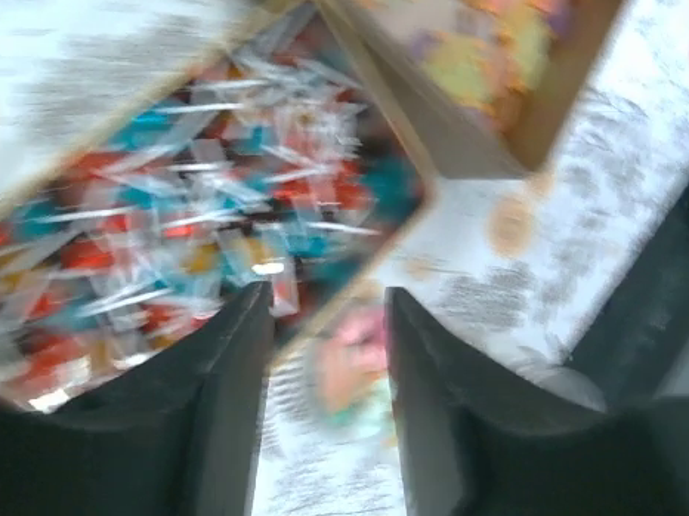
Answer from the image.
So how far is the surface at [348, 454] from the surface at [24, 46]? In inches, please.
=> 10.1 inches
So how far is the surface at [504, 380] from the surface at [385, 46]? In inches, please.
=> 7.6 inches
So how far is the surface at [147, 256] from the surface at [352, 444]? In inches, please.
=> 6.2 inches
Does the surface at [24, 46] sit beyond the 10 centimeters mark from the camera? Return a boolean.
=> True
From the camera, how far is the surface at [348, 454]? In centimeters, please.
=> 32.8 centimeters
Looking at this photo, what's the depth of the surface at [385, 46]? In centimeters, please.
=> 24.5 centimeters
